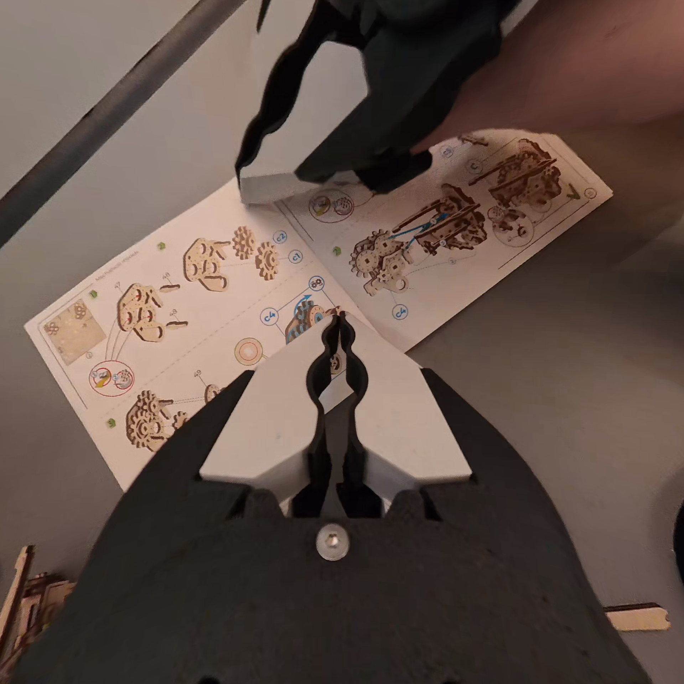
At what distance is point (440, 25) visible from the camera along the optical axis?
68 millimetres

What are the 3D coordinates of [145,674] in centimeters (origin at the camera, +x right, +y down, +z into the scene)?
(-2.6, 4.4, 3.8)

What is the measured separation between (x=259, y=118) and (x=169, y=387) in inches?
5.33

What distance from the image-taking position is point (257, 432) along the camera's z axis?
7.5 centimetres

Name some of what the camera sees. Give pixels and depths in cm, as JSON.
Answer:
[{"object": "open instruction booklet", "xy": [229, 333], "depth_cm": 15.0}, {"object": "wooden strip", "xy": [640, 618], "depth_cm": 12.9}]

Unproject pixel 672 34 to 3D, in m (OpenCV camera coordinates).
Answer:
(0.083, -0.077, 0.072)

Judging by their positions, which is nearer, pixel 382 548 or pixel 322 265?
pixel 382 548

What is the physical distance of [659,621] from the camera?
0.129 meters

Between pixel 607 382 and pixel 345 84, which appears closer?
pixel 345 84

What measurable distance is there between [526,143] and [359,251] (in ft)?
0.383

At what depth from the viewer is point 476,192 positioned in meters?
0.162

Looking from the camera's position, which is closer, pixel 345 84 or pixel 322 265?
pixel 345 84

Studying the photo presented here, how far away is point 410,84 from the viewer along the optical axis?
0.075m

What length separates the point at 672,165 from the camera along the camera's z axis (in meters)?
0.162

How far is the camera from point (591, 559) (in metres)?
0.137

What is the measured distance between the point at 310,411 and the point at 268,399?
14mm

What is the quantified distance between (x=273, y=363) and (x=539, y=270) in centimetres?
15.1

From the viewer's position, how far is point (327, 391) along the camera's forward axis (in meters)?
0.144
